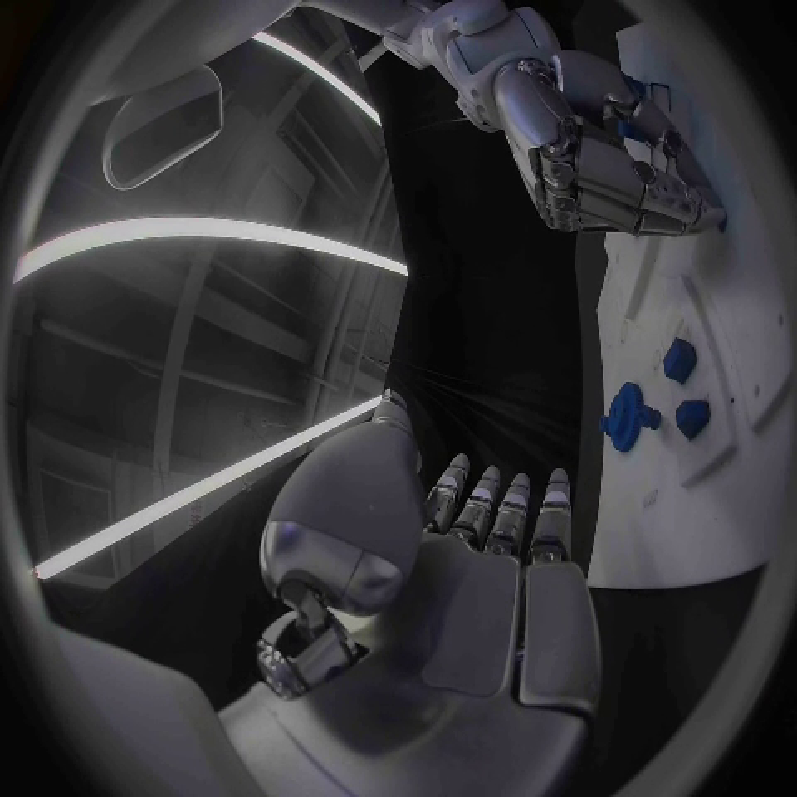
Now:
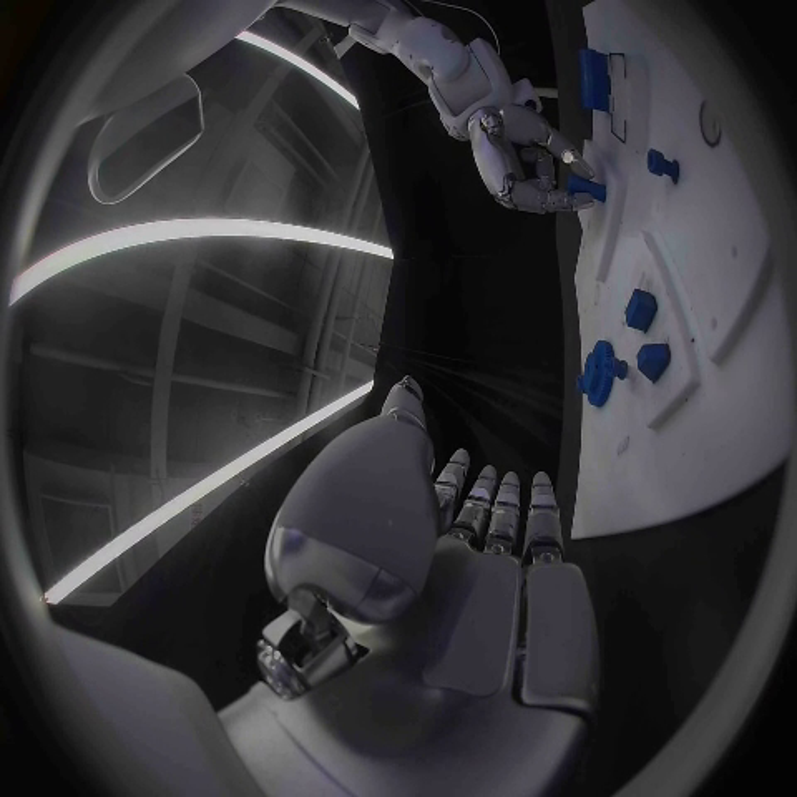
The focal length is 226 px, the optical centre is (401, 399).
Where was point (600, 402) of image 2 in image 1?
[625, 448]
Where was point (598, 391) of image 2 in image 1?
[625, 436]
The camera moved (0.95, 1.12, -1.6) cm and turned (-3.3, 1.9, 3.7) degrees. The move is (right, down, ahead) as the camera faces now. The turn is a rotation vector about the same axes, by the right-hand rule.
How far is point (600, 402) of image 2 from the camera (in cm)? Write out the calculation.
Same point in image 1: (625, 448)
Lens distortion: too large to triangulate
Estimated depth: about 15.8 cm
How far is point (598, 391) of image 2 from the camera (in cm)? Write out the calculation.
Same point in image 1: (625, 436)
Lens distortion: too large to triangulate
Estimated depth: about 15.7 cm
